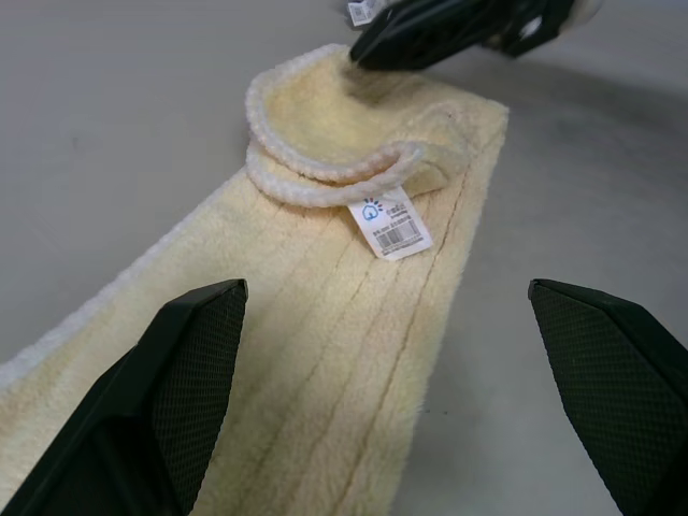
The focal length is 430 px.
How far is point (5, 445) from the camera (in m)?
0.11
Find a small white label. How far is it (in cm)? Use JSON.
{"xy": [393, 224], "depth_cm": 17.3}
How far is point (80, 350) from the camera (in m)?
0.13
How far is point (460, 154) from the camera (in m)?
0.21
